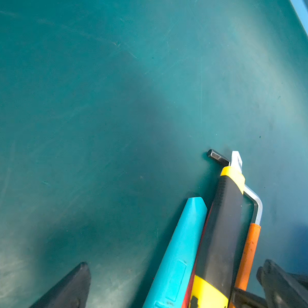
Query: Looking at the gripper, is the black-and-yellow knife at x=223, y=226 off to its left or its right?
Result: right
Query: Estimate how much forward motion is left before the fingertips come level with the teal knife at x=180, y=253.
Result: 3.3 cm
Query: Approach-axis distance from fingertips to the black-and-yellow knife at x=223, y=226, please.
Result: 4.9 cm
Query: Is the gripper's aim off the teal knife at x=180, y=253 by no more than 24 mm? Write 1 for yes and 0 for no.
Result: 0
